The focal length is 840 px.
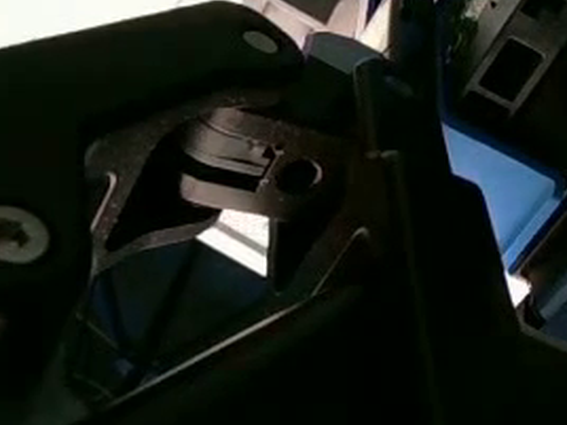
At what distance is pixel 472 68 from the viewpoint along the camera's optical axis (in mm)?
123

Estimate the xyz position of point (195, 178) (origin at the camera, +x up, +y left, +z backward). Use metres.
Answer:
(0.005, 0.011, -0.112)

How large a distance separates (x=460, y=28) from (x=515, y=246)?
3.7 centimetres

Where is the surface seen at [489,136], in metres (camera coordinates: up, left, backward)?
(0.012, -0.031, -0.124)

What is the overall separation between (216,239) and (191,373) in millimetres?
497

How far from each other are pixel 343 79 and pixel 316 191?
18mm

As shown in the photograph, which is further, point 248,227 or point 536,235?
point 248,227

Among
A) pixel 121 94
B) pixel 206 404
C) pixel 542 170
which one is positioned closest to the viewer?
pixel 206 404

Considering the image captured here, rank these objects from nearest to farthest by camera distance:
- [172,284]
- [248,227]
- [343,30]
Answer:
[343,30] → [248,227] → [172,284]

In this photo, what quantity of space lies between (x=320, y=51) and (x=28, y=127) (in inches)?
2.06

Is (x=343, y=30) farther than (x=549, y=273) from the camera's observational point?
Yes

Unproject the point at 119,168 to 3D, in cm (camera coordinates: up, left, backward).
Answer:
(0.5, 1.8, -9.6)

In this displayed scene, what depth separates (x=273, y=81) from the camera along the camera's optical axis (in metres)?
0.108

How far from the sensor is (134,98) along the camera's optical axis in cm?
9.4

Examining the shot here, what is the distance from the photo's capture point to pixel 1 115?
85 millimetres

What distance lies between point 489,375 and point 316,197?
0.150ft

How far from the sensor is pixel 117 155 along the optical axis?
0.094 metres

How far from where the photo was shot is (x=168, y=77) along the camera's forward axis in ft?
0.322

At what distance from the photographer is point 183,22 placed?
0.107m

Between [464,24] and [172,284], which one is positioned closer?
[464,24]

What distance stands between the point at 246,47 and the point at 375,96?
1.8 centimetres

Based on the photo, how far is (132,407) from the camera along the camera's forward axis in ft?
0.231

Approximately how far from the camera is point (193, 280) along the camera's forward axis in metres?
1.620
